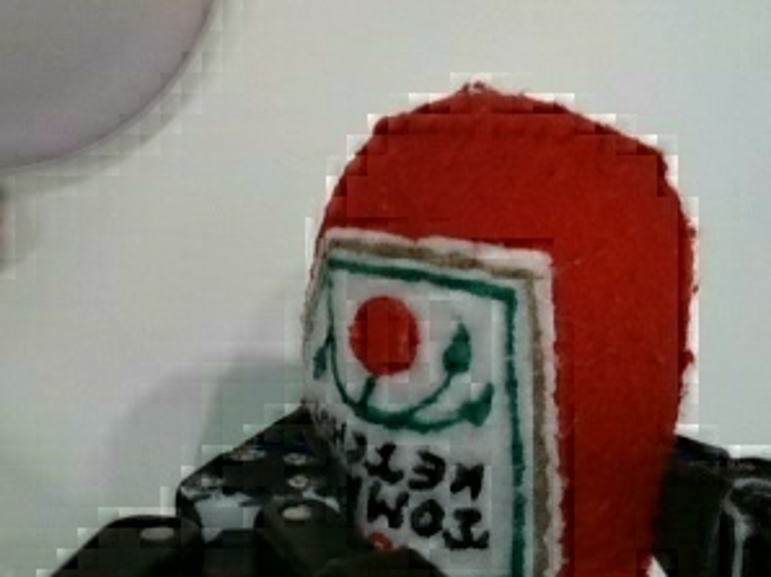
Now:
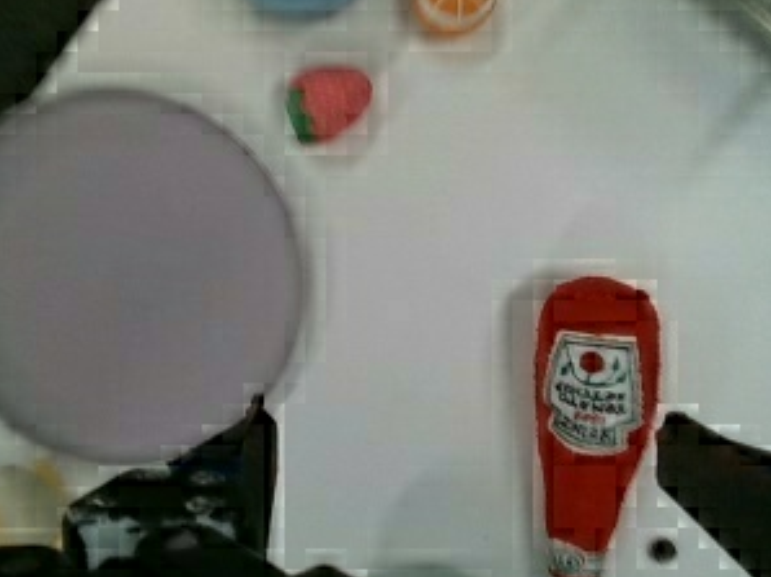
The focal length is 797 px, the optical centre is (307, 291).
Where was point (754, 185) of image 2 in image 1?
out of view
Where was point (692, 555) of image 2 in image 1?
out of view
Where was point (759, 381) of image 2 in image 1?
out of view
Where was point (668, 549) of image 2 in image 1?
out of view
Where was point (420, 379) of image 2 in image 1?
out of view
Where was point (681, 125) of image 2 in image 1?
out of view
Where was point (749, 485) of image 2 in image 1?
on the gripper
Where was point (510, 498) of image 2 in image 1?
out of view
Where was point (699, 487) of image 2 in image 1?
on the gripper
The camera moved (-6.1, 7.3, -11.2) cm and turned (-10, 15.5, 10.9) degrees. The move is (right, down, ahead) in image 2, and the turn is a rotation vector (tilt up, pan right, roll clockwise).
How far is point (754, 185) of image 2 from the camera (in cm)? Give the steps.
Same point in image 1: out of view, so can't triangulate
Depth by eye ≈ 50.7 cm
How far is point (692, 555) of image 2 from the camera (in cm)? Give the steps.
Same point in image 1: out of view, so can't triangulate
Depth by eye ≈ 50.4 cm
